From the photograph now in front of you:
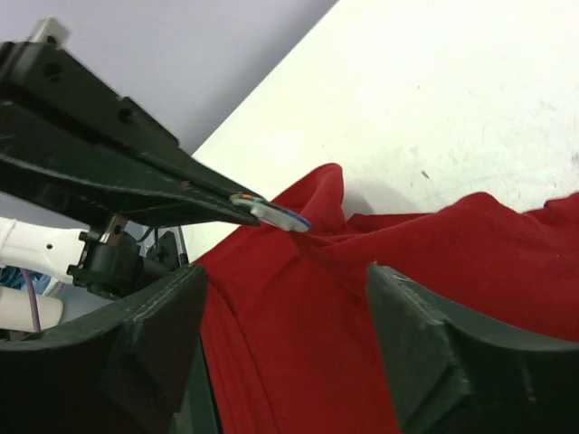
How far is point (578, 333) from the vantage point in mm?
244

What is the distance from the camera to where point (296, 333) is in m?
0.392

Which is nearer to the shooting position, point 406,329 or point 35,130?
point 406,329

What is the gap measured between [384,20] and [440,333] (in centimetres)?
55.2

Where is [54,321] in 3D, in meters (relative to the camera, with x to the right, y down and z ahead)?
(-0.499, 0.227, 0.755)

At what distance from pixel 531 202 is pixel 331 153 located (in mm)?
241

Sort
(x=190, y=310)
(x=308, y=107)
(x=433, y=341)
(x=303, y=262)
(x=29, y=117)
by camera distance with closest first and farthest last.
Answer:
(x=433, y=341)
(x=190, y=310)
(x=29, y=117)
(x=303, y=262)
(x=308, y=107)

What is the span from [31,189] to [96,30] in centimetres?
52.8

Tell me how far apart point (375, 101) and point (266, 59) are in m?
0.316

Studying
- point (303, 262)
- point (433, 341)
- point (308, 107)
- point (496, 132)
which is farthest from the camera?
point (308, 107)

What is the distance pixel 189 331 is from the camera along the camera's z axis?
0.121m

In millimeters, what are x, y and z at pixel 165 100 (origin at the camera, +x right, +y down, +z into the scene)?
(-235, -221, 680)

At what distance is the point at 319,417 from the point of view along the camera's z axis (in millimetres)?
338

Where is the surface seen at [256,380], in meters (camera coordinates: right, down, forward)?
(-0.035, 0.184, 0.397)

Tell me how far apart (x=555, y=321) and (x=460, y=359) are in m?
0.235

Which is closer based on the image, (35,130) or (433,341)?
(433,341)

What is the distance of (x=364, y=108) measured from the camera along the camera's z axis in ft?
1.551

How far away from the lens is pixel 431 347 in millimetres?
84

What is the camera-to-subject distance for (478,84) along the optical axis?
0.381 m

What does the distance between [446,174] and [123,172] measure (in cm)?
30.9

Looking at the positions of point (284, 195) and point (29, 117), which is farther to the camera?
point (284, 195)

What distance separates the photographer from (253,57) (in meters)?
0.680

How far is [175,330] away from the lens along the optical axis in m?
0.109
